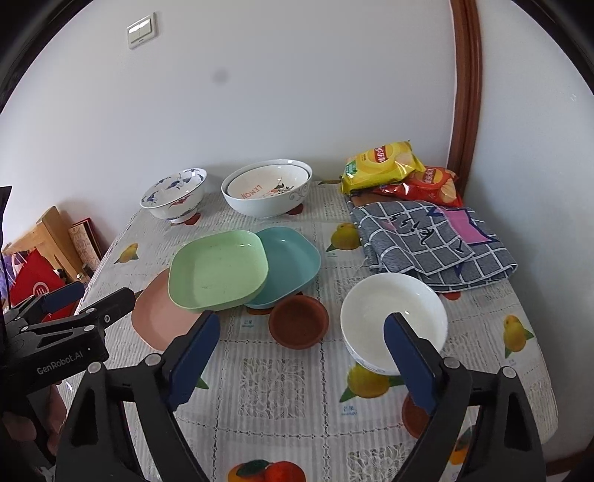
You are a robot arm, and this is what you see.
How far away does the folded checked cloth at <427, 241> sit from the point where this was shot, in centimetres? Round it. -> 34
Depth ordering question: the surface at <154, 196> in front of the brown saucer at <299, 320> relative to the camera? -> no
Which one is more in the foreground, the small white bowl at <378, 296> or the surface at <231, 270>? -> small white bowl at <378, 296>
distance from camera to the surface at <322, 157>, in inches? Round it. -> 22
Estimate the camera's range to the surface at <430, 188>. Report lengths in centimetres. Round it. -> 41
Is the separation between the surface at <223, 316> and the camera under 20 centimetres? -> no
